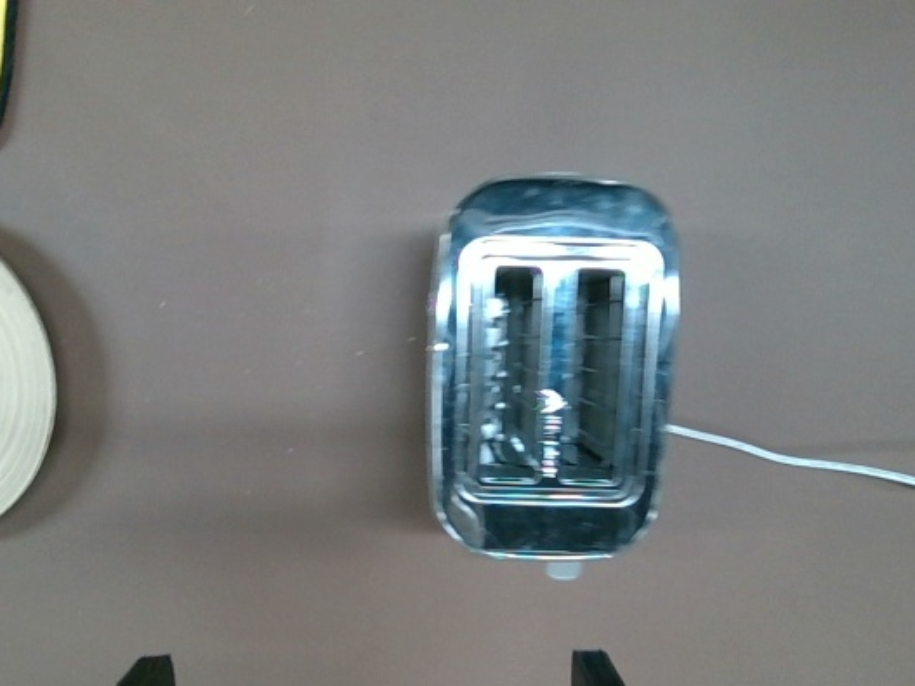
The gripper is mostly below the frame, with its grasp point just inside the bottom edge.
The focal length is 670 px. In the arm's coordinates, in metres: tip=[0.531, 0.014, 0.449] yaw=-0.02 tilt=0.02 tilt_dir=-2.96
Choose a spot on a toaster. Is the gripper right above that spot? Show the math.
Toaster: at (554, 408)
Where the gripper would land: (414, 424)
Gap right in the picture ≈ 0.094 m
Gap up in the picture ≈ 0.032 m
Picture right, in the arm's axes = (cos(yaw), sin(yaw)) = (cos(-0.02), sin(-0.02)) = (1.000, -0.020)
Picture up, in the arm's axes = (-sin(yaw), cos(yaw)) = (0.020, 1.000)
Move = gap right × picture right + gap up × picture up = 0.094 × (1.000, -0.020) + 0.032 × (0.020, 1.000) = (0.095, 0.030) m
New position = tip + move = (0.531, 0.014) + (0.095, 0.030) = (0.626, 0.044) m
Distance to move = √(0.095² + 0.030²) = 0.100 m
Lined up (within 0.02 m)? 0.100 ≥ 0.02, so no
